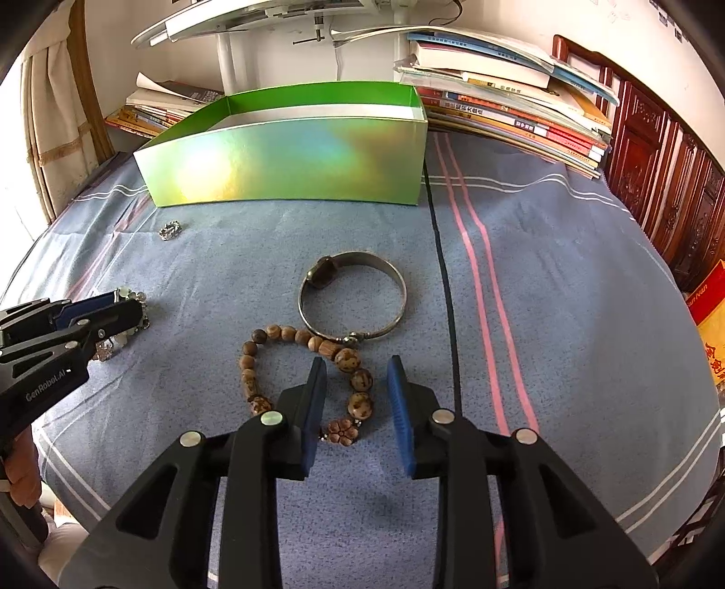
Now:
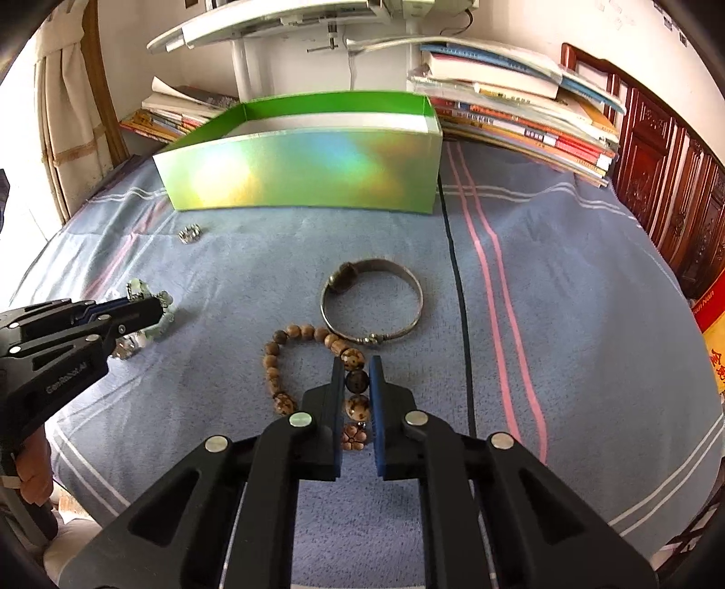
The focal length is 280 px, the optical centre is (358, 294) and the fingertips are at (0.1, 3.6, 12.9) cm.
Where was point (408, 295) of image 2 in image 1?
[391, 290]
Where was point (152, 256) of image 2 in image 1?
[132, 254]
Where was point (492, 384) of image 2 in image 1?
[481, 384]
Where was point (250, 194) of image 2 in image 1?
[231, 188]
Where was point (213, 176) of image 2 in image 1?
[195, 170]
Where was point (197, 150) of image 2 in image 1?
[179, 145]
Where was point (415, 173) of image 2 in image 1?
[400, 164]
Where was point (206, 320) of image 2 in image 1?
[183, 320]
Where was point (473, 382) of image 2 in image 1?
[461, 383]
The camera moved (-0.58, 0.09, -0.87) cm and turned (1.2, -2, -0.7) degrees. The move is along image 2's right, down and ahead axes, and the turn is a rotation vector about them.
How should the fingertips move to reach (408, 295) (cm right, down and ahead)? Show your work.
Same point in image 1: (391, 290)
Lens distortion: small
Without the rotation = (391, 290) rotated by (-1.2, 2, 0.7) degrees = (401, 296)
Parallax in x = 401 - 408 = -7 px, too small to triangulate
Depth ≈ 17.1 cm
Right of the camera = (x - centre x) * depth / focal length = (408 - 358) * 17.1 / 280 = 3.1 cm
Down from the camera = (y - centre y) * depth / focal length = (295 - 294) * 17.1 / 280 = 0.1 cm
From the fingertips = (right, down, depth) - fingertips = (3.1, 0.1, 17.1) - (0.1, 3.6, 12.9) = (3.0, -3.5, 4.2) cm
Between the fingers? no
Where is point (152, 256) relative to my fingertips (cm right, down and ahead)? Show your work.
Same point in image 1: (132, 254)
Lens distortion: too large to triangulate
Depth ≈ 21.2 cm
Right of the camera ≈ -19.7 cm
Down from the camera ≈ -3.6 cm
From the fingertips = (right, down, depth) - fingertips = (-19.7, -3.6, 21.2) - (0.1, 3.6, 12.9) = (-19.8, -7.2, 8.3) cm
Between the fingers? no
